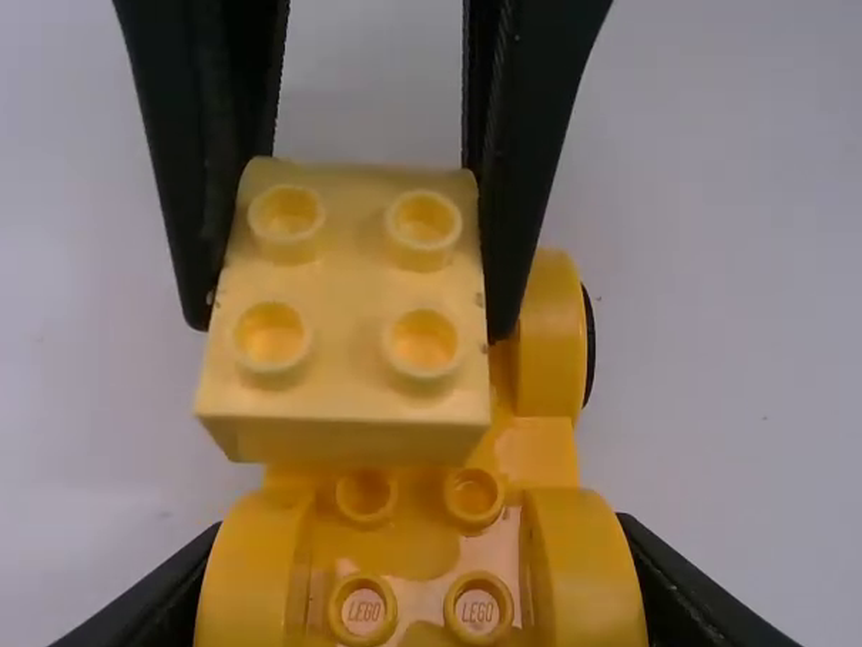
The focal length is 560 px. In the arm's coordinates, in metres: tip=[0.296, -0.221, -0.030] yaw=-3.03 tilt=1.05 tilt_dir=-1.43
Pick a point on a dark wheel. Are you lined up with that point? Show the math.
Dark wheel: at (590, 348)
Going straight down, the gripper lands at: (421, 549)
Offset right in the picture ~ 0.032 m
Offset up in the picture ~ 0.033 m
Picture right, in the arm's axes = (cos(yaw), sin(yaw)) = (cos(-3.03), sin(-3.03)) = (-0.994, -0.111)
Picture up, in the arm's axes = (-sin(yaw), cos(yaw)) = (0.111, -0.994)
Move = offset right * picture right + offset up * picture up = 0.032 * (-0.994, -0.111) + 0.033 * (0.111, -0.994) = (-0.028, -0.036) m
Target = tip + move = (0.296, -0.221) + (-0.028, -0.036) = (0.268, -0.257) m
Distance to move = sqrt((-0.028)**2 + (-0.036)**2) = 0.046 m
Lined up (within 0.02 m)? 0.046 >= 0.02, so no
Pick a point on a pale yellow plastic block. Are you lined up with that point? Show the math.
Pale yellow plastic block: at (355, 284)
Going straight down, the gripper lands at: (421, 549)
Offset right in the picture ~ -0.006 m
Offset up in the picture ~ 0.020 m
Picture right, in the arm's axes = (cos(yaw), sin(yaw)) = (cos(-3.03), sin(-3.03)) = (-0.994, -0.111)
Picture up, in the arm's axes = (-sin(yaw), cos(yaw)) = (0.111, -0.994)
Move = offset right * picture right + offset up * picture up = -0.006 * (-0.994, -0.111) + 0.020 * (0.111, -0.994) = (0.008, -0.019) m
Target = tip + move = (0.296, -0.221) + (0.008, -0.019) = (0.304, -0.240) m
Distance to move = sqrt(0.008**2 + (-0.019)**2) = 0.021 m
Lined up (within 0.02 m)? 0.021 >= 0.02, so no
